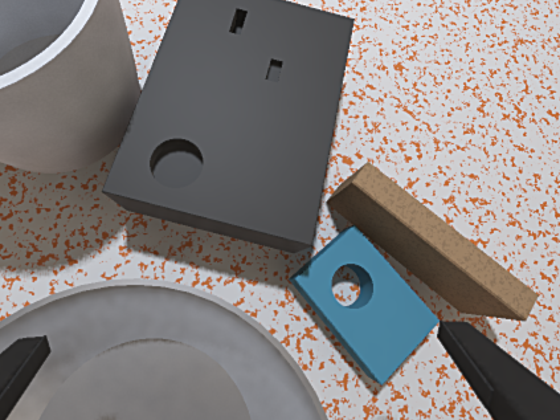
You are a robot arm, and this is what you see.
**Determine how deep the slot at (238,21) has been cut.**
1.0 centimeters

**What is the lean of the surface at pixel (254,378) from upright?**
42°

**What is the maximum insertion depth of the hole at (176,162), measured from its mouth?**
0.8 centimeters

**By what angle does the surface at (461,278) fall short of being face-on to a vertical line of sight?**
89°

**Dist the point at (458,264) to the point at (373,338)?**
5.1 centimeters

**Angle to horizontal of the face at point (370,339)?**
0°

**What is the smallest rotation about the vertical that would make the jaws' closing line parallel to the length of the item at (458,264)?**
42°

